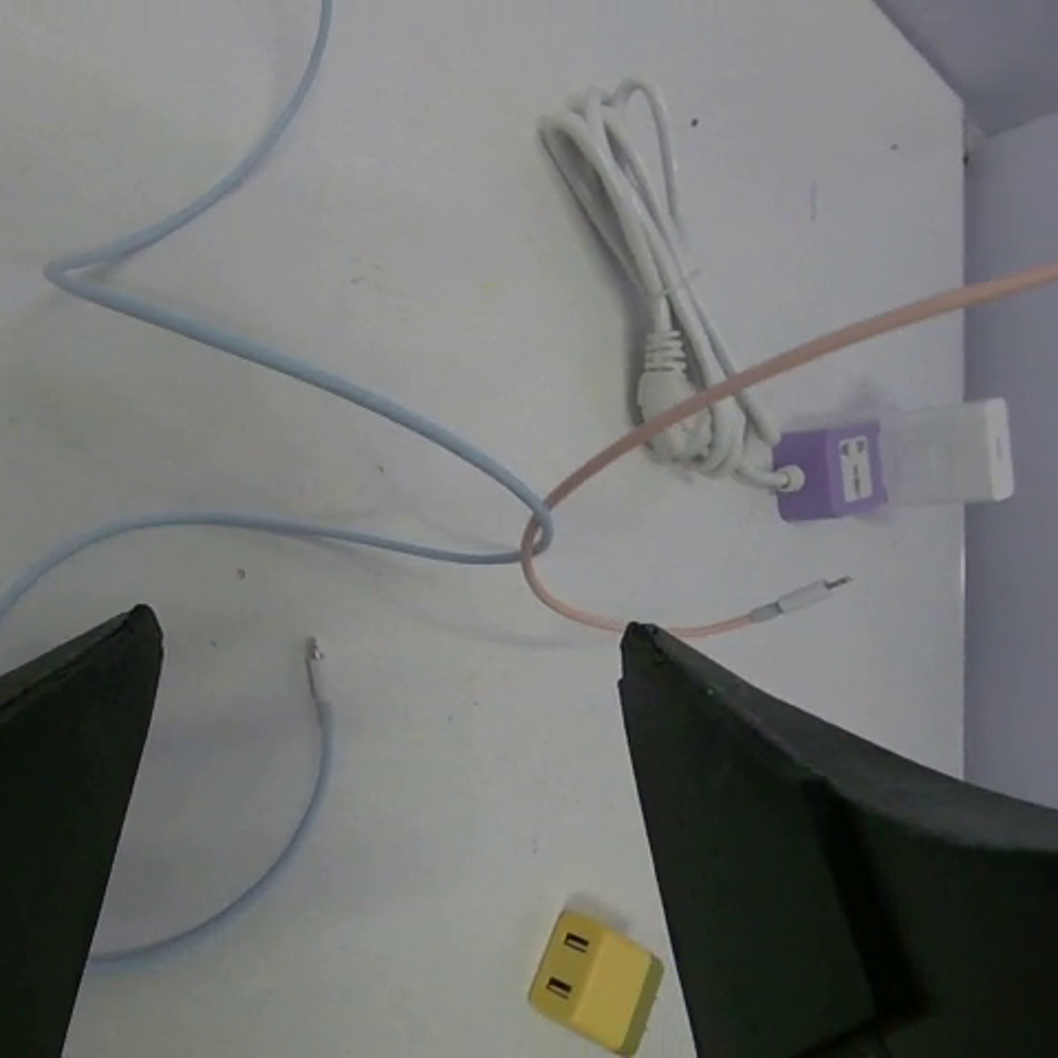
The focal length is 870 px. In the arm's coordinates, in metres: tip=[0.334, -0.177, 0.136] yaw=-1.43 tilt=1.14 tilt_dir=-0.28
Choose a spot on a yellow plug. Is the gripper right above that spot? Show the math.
Yellow plug: at (598, 981)
Spot straight below the gripper: (116, 626)
Error right in the image ≈ 0.188 m
Error up in the image ≈ -0.137 m
Image right, in the arm's axes = (cos(yaw), sin(yaw)) = (cos(-1.43), sin(-1.43)) = (0.140, -0.990)
Image up, in the arm's axes = (-sin(yaw), cos(yaw)) = (0.990, 0.140)
Move = error right × image right + error up × image up = 0.188 × (0.140, -0.990) + (-0.137) × (0.990, 0.140) = (-0.109, -0.205) m
New position = tip + move = (0.334, -0.177) + (-0.109, -0.205) = (0.225, -0.382) m
Length of the move = √((-0.109)² + (-0.205)²) = 0.232 m
Lined up (within 0.02 m)? 0.232 ≥ 0.02, so no
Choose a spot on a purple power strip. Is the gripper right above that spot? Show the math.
Purple power strip: at (838, 461)
Spot straight below the gripper: (116, 626)
Error right in the image ≈ 0.369 m
Error up in the image ≈ 0.089 m
Image right, in the arm's axes = (cos(yaw), sin(yaw)) = (cos(-1.43), sin(-1.43)) = (0.140, -0.990)
Image up, in the arm's axes = (-sin(yaw), cos(yaw)) = (0.990, 0.140)
Move = error right × image right + error up × image up = 0.369 × (0.140, -0.990) + 0.089 × (0.990, 0.140) = (0.140, -0.353) m
New position = tip + move = (0.334, -0.177) + (0.140, -0.353) = (0.474, -0.530) m
Length of the move = √(0.140² + (-0.353)²) = 0.380 m
Lined up (within 0.02 m)? 0.380 ≥ 0.02, so no
